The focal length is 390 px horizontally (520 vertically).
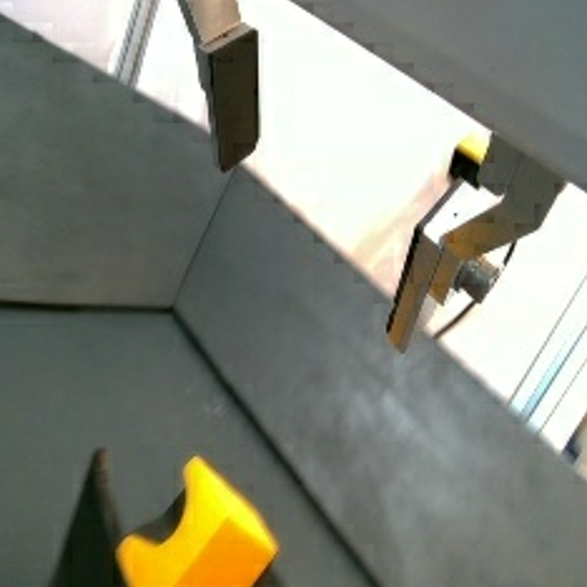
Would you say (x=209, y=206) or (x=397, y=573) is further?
(x=209, y=206)

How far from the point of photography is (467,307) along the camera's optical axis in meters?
0.534

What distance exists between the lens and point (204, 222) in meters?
0.559

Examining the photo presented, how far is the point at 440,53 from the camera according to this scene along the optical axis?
7.6 cm

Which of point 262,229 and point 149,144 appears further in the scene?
point 262,229

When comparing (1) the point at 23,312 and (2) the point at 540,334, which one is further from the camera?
(2) the point at 540,334

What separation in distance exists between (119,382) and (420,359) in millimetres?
319

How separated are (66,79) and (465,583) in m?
0.538

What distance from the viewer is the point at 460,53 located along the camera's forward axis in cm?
7.3

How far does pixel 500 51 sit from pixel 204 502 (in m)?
0.168

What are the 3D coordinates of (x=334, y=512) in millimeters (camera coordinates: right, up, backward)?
(39, -158, -372)

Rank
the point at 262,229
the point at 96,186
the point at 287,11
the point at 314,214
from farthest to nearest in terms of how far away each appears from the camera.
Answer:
the point at 287,11
the point at 314,214
the point at 262,229
the point at 96,186

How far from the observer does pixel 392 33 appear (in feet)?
0.265

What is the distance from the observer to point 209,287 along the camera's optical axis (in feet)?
1.676

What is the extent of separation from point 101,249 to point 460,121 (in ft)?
1.524

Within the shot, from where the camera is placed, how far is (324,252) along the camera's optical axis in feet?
1.747

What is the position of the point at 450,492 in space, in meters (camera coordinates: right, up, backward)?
(0.152, -0.145, -0.377)

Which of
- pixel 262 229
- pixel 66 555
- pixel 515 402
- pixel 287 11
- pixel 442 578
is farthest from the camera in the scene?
pixel 287 11

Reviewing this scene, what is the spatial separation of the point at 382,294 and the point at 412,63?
0.427m

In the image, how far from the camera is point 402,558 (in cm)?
35.2

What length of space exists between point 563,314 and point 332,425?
0.299 m

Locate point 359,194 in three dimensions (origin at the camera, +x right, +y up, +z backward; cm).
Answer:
(10.0, 11.2, -59.8)

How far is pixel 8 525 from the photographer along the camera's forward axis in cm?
22.3
